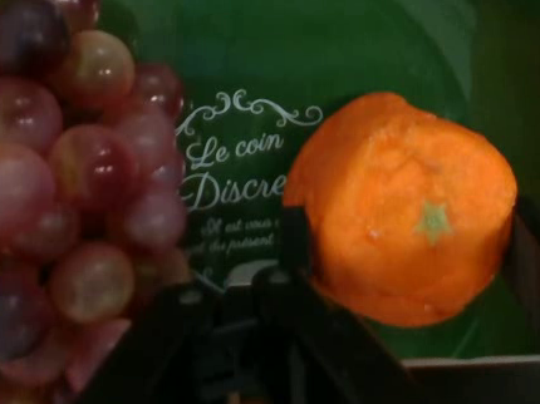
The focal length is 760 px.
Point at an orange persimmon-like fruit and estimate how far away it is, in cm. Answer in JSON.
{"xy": [405, 192], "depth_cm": 18.1}
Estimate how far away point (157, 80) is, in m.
0.21
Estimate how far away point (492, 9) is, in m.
0.21
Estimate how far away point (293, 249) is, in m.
0.17
